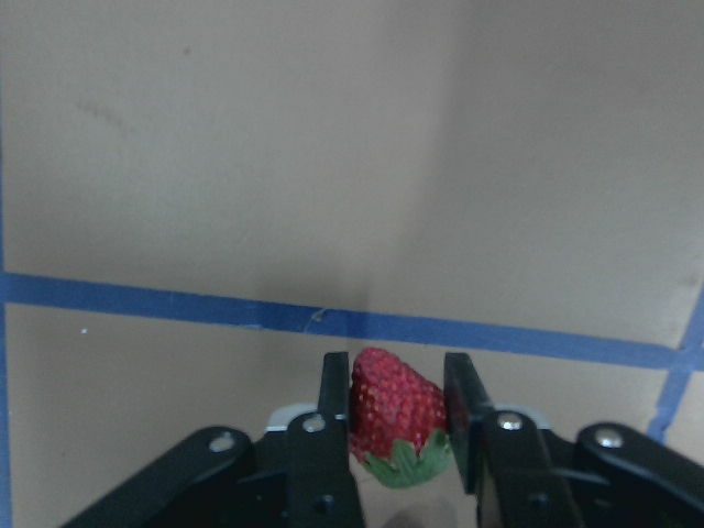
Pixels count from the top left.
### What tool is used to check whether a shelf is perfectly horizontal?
A spirit level

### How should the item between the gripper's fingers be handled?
Hold it with a light, gentle grip, since a strawberry is soft and bruises easily.

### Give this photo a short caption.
Strawberry in a robot gripper

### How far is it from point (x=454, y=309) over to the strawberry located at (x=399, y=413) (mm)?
46mm

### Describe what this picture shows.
A black two-fingered gripper holds a red strawberry with green leaves over a pale surface marked with blue lines.

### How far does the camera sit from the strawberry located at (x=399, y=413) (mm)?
141mm

